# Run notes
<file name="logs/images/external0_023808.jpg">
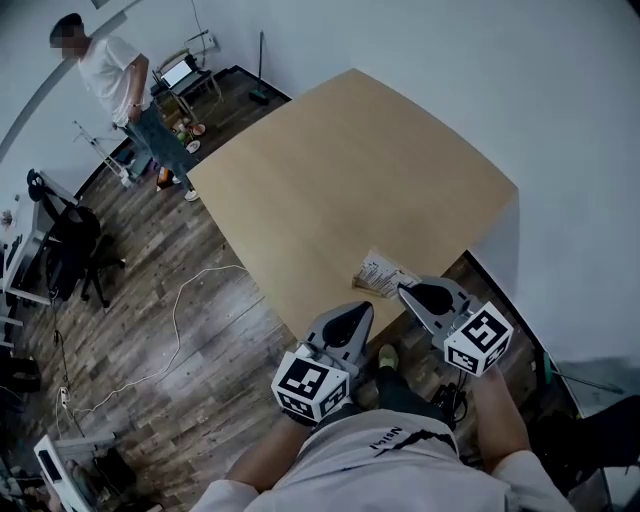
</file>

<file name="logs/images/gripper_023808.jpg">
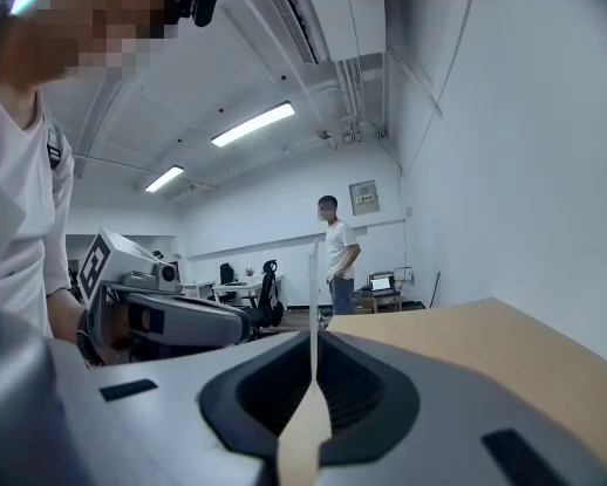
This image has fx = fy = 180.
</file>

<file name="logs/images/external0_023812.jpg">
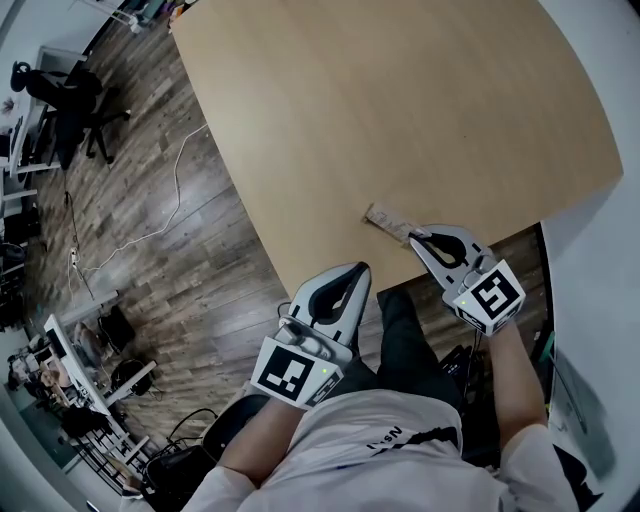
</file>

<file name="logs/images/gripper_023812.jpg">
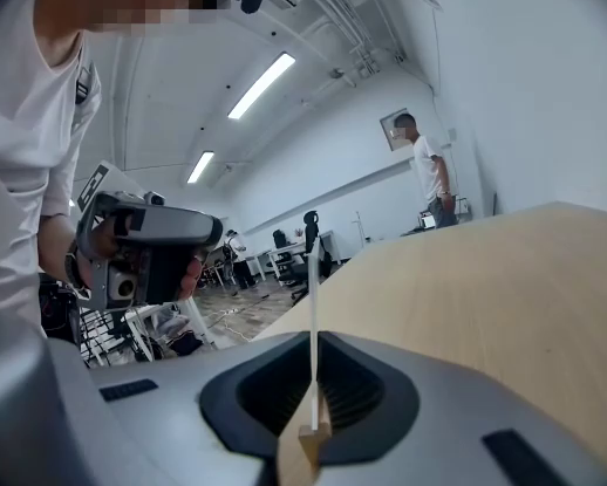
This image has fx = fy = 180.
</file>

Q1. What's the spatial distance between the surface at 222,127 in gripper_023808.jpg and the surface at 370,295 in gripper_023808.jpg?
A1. about 3.76 m

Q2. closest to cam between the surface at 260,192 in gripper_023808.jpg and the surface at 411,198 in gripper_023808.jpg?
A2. the surface at 411,198 in gripper_023808.jpg

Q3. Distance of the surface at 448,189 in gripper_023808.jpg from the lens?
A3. about 1.18 m

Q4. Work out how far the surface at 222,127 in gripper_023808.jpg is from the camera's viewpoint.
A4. about 2.53 m

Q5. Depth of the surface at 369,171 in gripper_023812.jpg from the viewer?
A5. about 2.72 m

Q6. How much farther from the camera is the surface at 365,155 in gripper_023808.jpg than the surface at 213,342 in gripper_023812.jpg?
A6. 0.83 m

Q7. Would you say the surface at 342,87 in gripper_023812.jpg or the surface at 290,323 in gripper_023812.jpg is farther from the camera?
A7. the surface at 342,87 in gripper_023812.jpg

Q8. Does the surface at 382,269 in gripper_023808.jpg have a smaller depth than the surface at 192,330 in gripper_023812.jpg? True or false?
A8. false

